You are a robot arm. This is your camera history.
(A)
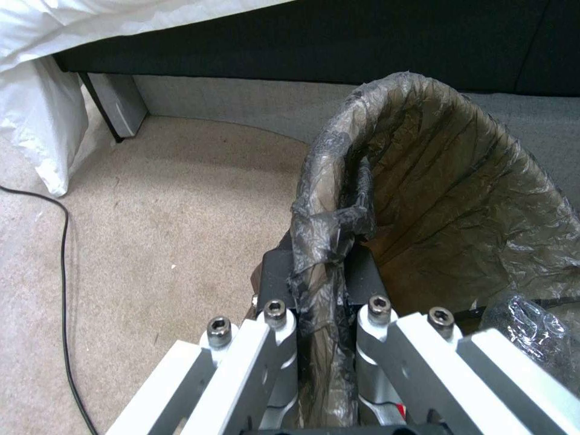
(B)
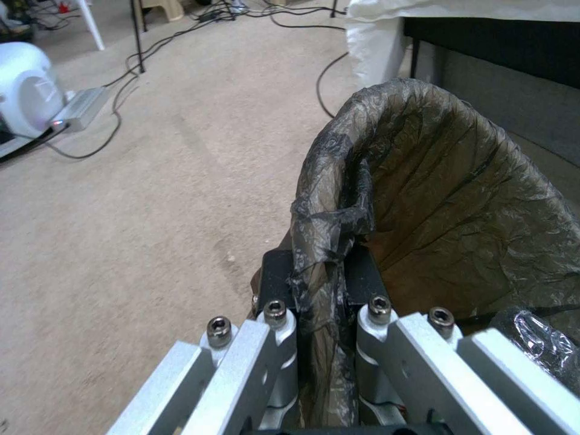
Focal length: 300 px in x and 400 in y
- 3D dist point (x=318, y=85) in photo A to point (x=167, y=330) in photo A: 49.5 cm.
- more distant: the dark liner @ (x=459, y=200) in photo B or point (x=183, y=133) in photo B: Point (x=183, y=133) in photo B.
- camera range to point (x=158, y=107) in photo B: 126.0 cm.
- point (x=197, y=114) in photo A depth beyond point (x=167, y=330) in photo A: 28.6 cm.
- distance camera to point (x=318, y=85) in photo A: 65.6 cm.
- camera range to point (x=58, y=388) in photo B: 58.3 cm.
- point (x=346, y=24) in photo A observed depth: 48.9 cm.
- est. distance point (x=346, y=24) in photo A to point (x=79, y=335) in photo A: 66.5 cm.
